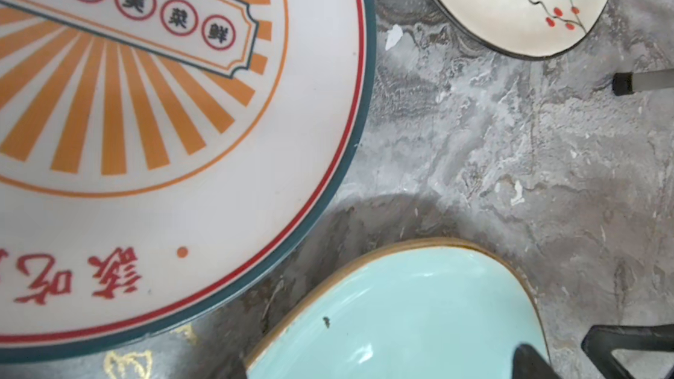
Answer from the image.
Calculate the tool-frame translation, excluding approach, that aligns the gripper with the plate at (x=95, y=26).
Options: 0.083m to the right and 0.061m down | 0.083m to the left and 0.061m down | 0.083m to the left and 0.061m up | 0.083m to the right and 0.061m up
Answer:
0.083m to the left and 0.061m up
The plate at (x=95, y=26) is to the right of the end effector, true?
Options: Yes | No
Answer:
No
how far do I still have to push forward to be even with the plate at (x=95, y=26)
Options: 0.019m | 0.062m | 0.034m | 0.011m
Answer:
0.062m
